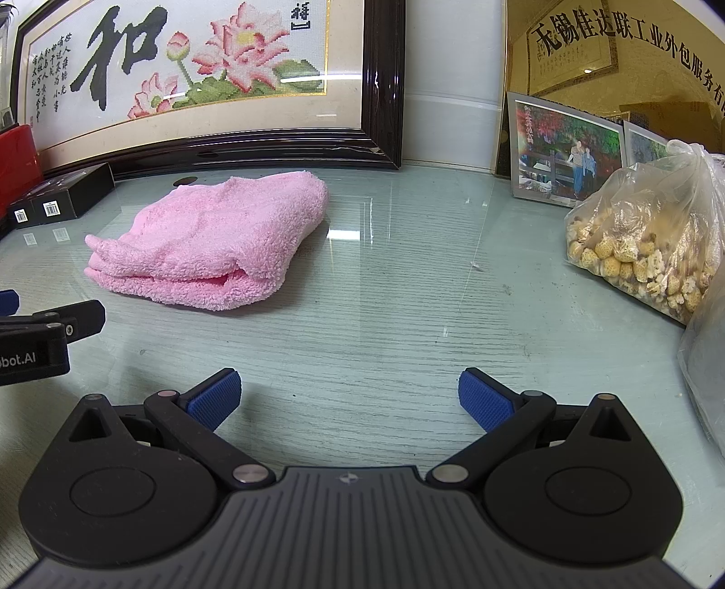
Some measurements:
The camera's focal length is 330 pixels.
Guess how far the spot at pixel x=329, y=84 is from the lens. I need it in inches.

13.8 inches

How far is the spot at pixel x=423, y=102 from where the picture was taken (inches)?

15.8 inches

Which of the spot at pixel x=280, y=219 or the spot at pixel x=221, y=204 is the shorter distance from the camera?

the spot at pixel x=280, y=219

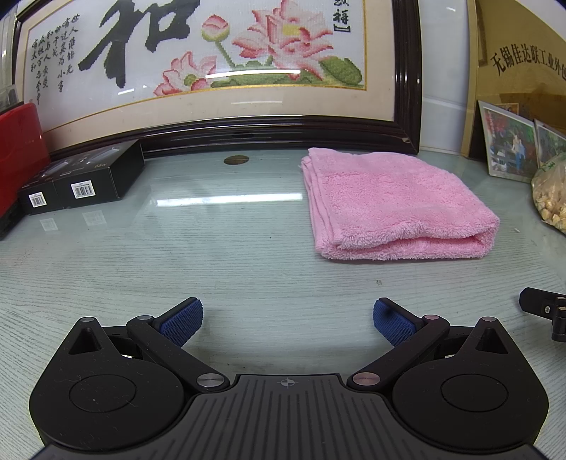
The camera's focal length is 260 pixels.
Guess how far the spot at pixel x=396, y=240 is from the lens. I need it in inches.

7.1 inches

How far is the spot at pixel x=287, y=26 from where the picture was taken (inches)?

11.4 inches

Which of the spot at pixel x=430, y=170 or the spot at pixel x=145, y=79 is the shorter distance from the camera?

the spot at pixel x=430, y=170

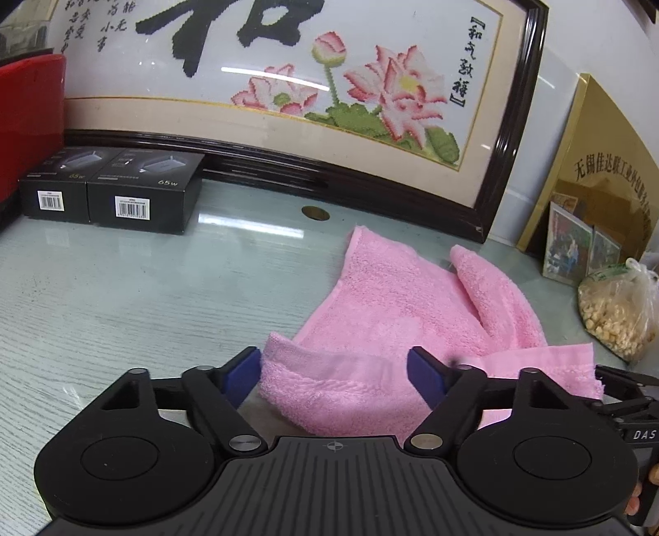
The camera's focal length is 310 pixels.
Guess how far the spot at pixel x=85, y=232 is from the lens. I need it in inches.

8.5 inches

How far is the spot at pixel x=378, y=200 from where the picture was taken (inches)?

15.7 inches

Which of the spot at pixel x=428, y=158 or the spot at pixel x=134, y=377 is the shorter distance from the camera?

the spot at pixel x=134, y=377

